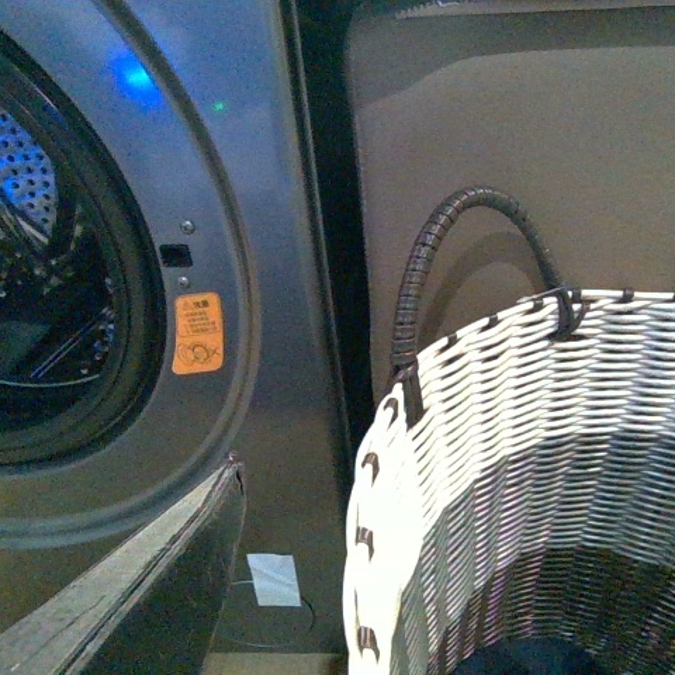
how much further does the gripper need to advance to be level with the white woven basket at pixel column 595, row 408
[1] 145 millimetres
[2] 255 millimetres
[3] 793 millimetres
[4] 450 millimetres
2

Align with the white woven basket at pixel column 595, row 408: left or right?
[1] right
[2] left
1

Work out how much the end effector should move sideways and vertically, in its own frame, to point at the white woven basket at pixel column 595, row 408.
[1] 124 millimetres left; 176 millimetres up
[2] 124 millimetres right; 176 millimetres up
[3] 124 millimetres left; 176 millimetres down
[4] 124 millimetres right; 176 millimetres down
4

